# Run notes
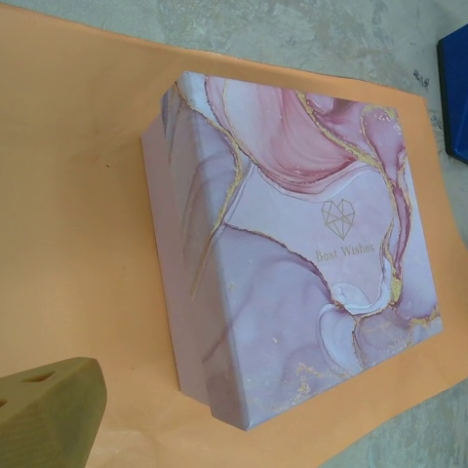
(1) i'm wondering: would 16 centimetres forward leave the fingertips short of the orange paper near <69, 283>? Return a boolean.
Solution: False
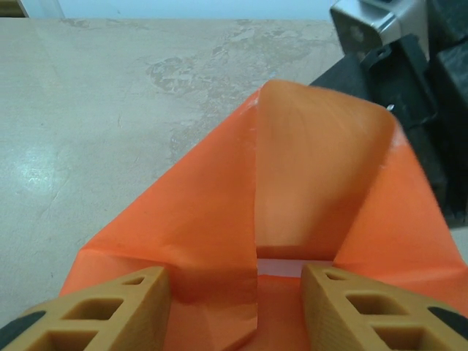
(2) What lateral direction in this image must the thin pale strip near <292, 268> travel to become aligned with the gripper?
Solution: Left
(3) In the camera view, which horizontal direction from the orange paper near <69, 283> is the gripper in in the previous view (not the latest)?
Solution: Right
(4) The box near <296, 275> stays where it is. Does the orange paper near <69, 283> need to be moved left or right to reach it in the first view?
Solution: Right
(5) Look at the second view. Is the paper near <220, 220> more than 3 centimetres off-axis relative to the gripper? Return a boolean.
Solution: False
